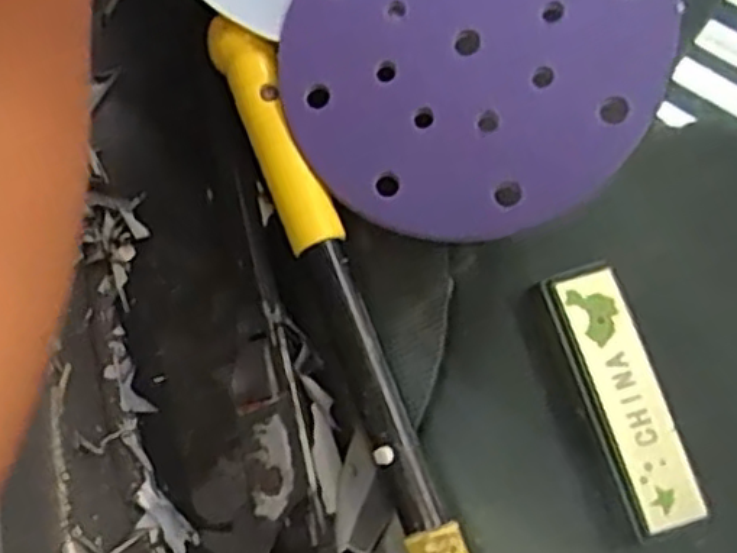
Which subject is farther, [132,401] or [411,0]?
[132,401]

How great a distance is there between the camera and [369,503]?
1.160 feet

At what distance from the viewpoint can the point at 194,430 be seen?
0.392 meters

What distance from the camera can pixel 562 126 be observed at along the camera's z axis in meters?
0.342

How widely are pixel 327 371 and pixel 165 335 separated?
0.091 m

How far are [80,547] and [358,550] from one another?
141 millimetres

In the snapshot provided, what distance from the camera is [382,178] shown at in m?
0.353

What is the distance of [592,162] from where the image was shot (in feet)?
1.117

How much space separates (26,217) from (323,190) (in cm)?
14.9

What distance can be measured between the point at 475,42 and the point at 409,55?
0.025 meters

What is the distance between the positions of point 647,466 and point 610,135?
0.135 m

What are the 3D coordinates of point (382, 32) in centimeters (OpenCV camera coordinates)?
(0.3, -9.5, 35.8)

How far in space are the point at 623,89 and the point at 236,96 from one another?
0.496 feet

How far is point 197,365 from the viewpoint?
397mm

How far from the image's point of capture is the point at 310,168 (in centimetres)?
36.1

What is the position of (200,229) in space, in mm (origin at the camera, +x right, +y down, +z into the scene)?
(-80, -22, 404)

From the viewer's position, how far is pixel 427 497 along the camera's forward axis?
33.4 cm

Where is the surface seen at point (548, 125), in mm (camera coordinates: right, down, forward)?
(64, -55, 343)

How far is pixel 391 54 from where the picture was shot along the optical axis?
0.356m
